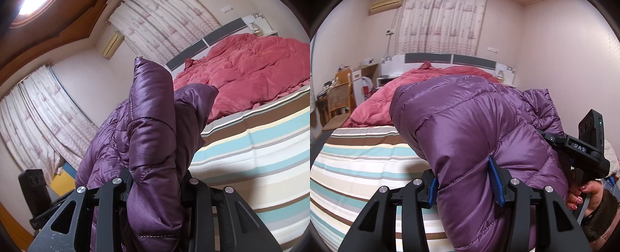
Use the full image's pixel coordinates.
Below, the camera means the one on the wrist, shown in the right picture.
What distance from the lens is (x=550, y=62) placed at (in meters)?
1.32

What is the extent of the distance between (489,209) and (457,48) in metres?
2.50

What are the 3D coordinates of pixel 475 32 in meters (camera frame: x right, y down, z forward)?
(0.235, -1.938, 1.774)

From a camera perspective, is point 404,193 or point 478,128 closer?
point 404,193

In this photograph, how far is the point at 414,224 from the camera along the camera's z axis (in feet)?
0.13

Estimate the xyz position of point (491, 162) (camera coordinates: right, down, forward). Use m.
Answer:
(0.023, 0.028, 0.099)

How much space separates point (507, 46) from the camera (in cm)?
203.0

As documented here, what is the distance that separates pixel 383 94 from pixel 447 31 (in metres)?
1.87

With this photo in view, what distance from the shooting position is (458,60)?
2060mm

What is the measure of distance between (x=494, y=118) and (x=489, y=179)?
2.45 inches

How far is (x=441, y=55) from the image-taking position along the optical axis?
1950 mm

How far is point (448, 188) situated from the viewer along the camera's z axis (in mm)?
82

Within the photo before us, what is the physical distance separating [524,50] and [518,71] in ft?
1.66

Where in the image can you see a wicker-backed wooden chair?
[339,97]

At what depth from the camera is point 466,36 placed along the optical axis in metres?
1.81

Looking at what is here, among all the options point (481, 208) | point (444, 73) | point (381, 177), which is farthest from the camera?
point (444, 73)

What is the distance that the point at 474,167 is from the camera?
0.315 feet

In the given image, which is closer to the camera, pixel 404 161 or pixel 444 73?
pixel 404 161
